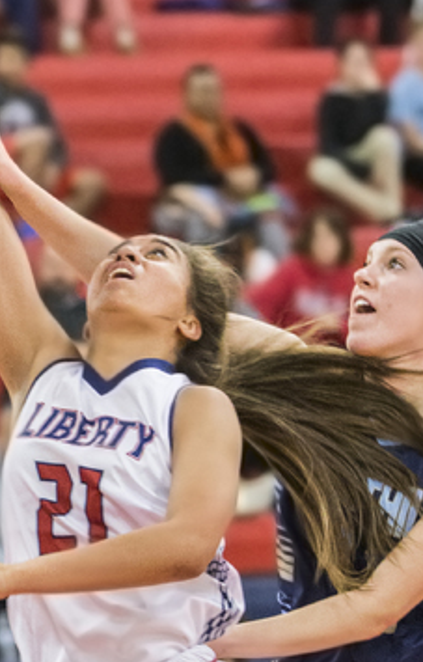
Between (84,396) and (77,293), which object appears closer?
(84,396)

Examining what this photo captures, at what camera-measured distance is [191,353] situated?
6.53 metres

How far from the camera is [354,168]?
1696cm

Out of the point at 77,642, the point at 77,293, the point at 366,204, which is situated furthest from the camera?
the point at 366,204

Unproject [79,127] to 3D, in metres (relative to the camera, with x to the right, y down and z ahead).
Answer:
(-0.66, -1.02, 18.11)

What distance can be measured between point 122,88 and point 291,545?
12.1 meters

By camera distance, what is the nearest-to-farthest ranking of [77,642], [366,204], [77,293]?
[77,642], [77,293], [366,204]

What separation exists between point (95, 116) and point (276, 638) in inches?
474

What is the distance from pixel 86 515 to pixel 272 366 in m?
1.08

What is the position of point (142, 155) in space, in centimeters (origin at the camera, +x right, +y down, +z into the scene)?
(-34, -86, 1774)

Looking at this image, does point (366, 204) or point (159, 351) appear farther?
point (366, 204)

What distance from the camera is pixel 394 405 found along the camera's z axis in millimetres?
6610

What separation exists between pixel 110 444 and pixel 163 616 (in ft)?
0.97

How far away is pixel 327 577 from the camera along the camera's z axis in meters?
6.65

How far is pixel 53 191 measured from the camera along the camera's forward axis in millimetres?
16315

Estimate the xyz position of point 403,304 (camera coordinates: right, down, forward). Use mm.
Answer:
(353, -48, 6667)

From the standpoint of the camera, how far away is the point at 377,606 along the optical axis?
620 cm

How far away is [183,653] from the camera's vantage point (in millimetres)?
5911

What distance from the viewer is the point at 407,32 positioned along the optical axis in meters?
19.7

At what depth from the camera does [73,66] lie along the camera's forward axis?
18.7 meters

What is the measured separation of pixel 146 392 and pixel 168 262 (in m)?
0.39

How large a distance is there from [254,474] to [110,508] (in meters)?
8.01

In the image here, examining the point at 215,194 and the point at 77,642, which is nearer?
the point at 77,642
